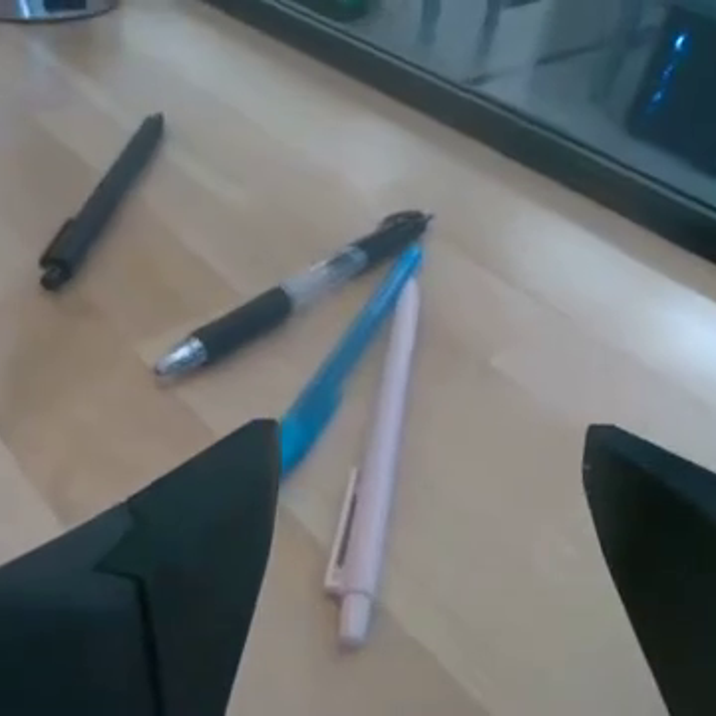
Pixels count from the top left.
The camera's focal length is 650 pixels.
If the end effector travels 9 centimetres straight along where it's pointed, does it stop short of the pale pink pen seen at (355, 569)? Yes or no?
No
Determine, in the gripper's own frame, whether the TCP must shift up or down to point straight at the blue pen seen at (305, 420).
Down
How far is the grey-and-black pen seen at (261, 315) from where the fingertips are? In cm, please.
12.7 centimetres
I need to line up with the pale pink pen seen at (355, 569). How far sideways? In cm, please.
Left 1.5 centimetres
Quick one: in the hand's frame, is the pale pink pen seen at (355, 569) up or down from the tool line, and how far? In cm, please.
Down 5.3 centimetres
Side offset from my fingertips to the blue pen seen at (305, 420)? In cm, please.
Left 3.2 centimetres
